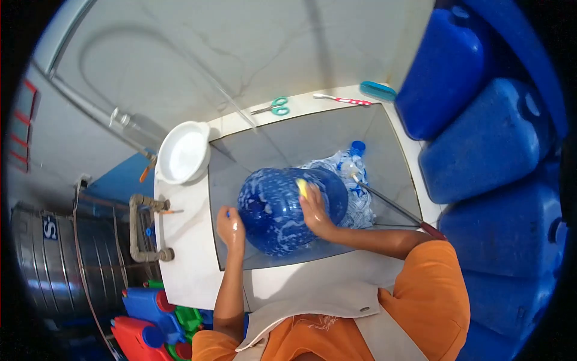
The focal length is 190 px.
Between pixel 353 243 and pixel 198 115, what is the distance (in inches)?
22.53

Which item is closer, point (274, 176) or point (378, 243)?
point (378, 243)

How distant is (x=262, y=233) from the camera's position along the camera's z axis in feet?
1.541

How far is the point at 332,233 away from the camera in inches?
14.77

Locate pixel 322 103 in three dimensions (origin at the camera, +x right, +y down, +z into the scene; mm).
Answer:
(91, -237, 539)

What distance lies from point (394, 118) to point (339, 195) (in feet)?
1.057

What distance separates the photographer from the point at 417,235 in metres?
0.302

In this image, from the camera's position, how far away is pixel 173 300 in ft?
1.428

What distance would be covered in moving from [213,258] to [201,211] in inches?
5.74

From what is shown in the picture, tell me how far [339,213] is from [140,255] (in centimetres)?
65.9

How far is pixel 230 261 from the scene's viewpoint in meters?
0.366

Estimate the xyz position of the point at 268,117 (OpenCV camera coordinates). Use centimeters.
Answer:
(-7.8, -19.4, 55.1)

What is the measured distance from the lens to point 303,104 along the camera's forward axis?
548mm

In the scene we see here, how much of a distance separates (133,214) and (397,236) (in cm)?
65.0

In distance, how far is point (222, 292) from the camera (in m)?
0.340

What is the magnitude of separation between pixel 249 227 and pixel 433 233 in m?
0.498

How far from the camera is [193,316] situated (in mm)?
716

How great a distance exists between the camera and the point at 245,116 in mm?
566

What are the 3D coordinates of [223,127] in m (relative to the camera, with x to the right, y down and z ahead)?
(-0.229, -0.174, 0.567)
